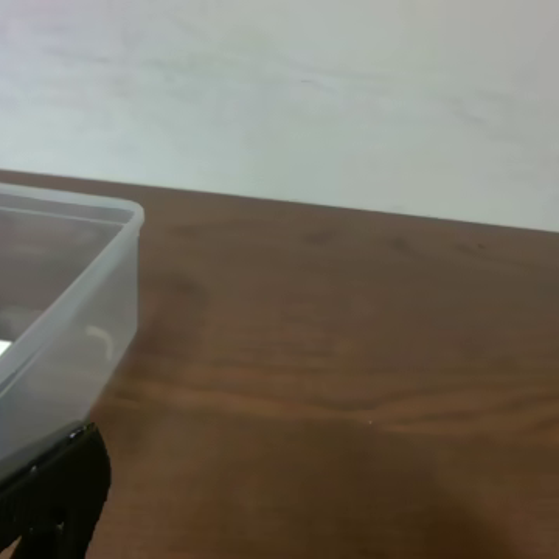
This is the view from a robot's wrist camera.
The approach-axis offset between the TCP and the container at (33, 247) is 10.1 inches.
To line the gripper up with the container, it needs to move 8.4 inches to the left.
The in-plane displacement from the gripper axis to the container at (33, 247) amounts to 8.4 inches to the left and 2.2 inches down.
